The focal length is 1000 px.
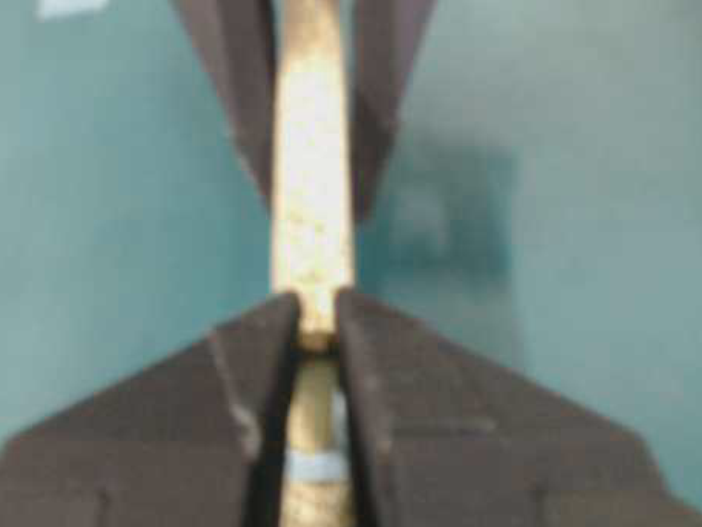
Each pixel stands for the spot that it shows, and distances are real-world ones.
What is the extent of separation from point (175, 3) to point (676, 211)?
15.0 centimetres

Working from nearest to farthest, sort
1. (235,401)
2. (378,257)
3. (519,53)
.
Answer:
(235,401)
(378,257)
(519,53)

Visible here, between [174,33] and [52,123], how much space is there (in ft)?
0.195

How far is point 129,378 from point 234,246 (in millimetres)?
175

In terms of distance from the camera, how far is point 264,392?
0.113m

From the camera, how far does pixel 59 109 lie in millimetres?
333

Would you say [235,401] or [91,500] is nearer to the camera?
[91,500]

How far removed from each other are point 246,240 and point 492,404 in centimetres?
19.1

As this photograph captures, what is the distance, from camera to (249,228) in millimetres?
290

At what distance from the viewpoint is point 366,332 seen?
0.131m

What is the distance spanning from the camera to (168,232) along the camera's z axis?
11.44 inches

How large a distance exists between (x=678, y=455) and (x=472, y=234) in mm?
84

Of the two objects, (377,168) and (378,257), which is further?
(378,257)

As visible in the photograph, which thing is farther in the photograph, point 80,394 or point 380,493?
point 80,394

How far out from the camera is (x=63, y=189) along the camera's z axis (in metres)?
0.306

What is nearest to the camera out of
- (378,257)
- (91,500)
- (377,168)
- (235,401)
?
(91,500)

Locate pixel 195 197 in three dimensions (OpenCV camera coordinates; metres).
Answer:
(-0.047, -0.020, 0.300)

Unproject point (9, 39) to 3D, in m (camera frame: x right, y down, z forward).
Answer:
(-0.125, -0.082, 0.362)

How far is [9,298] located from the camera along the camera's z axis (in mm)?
277

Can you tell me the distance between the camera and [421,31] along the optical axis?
9.28 inches

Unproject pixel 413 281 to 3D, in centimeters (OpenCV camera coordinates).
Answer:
(1.7, 0.5, 27.3)

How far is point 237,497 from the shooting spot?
85mm

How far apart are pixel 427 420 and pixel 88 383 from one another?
0.576 feet
